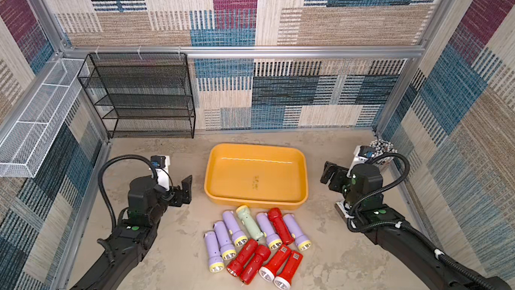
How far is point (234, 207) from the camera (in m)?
0.96
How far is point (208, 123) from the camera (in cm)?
123.2
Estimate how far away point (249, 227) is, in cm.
92.3
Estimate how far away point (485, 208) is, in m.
0.75
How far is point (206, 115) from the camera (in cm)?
120.2
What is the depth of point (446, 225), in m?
0.89
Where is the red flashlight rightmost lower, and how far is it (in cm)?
(282, 281), 79.8 cm
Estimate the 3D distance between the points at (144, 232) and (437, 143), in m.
0.93
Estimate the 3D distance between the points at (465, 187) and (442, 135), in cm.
17.5
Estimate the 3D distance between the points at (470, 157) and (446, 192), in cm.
14.8
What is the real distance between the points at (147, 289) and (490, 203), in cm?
95.4
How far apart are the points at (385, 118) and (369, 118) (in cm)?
6.0
